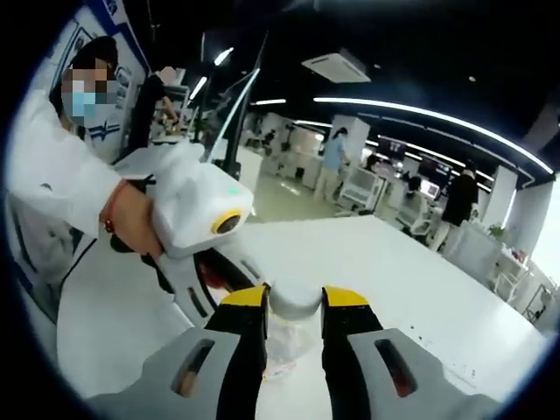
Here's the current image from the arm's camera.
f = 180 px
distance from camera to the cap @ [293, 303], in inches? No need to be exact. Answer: about 4 inches
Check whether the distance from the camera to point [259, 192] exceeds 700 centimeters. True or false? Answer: false
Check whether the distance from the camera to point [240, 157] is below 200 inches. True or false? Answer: true
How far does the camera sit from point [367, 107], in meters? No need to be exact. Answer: about 4.34 meters
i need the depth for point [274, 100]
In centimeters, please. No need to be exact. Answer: about 479 centimeters
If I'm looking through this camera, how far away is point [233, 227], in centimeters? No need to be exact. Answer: about 14 centimeters
